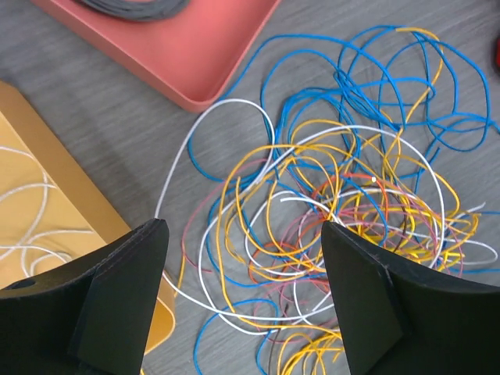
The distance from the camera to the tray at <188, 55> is twenty-four centimetres.
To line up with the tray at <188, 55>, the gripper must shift left.
